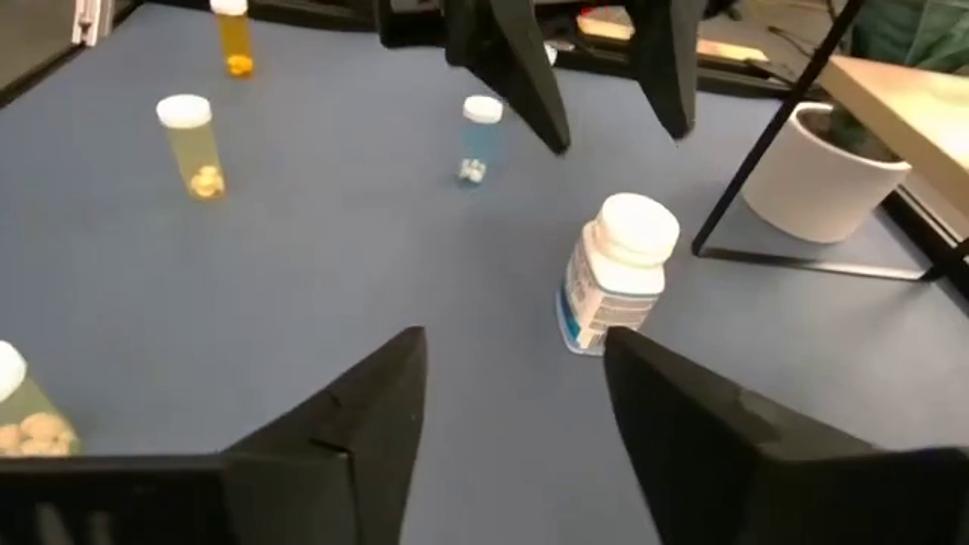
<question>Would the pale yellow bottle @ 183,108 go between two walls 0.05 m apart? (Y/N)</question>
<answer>Y.</answer>
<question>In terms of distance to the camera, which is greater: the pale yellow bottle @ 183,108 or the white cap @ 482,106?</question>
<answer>The white cap.</answer>
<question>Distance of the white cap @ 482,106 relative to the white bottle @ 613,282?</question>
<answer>Approx. 0.167 m.</answer>
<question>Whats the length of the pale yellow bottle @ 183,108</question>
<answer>Approx. 0.063 m.</answer>
